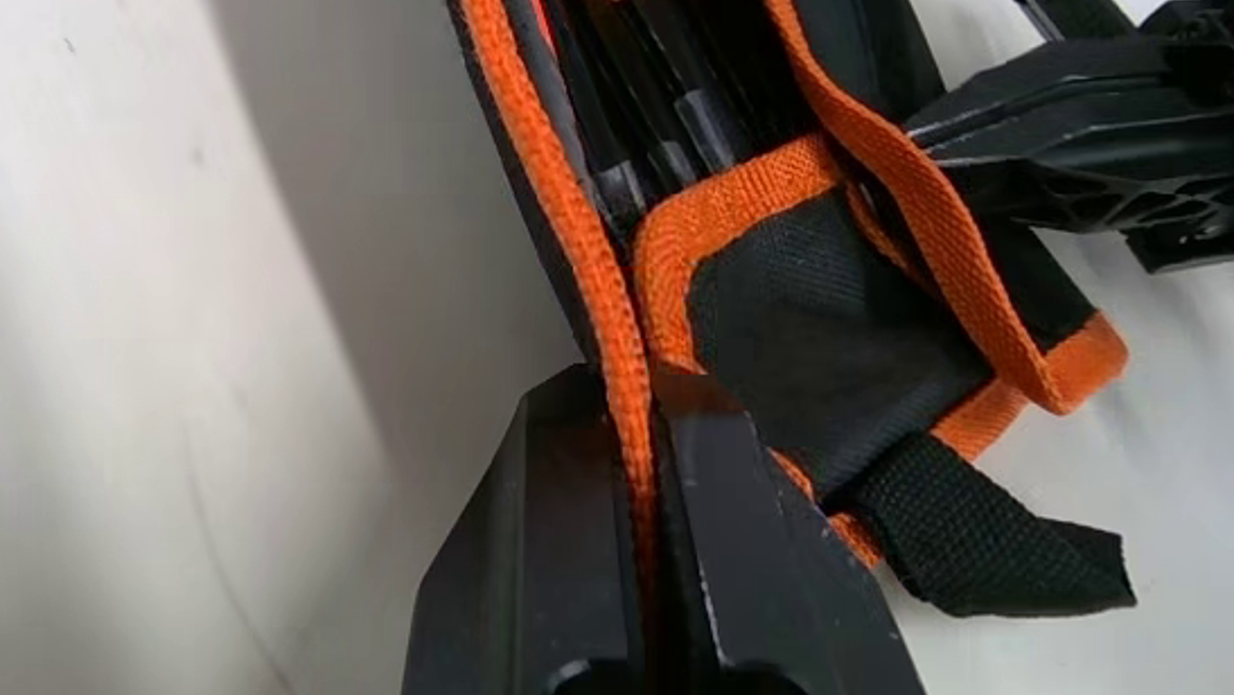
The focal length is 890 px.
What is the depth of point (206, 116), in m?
0.112
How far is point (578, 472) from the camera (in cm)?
7.2
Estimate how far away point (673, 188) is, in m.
0.136
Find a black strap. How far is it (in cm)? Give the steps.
Pixel: (966, 549)
Endpoints: (954, 611), (1014, 500)
Size in pixels = √((1014 − 954)² + (611 − 500)²) = 126 px
Real size ≈ 1.8 cm
Distance = focal length × real size ÷ size in pixels = 890 × 1.8 ÷ 126 = 12.7 cm
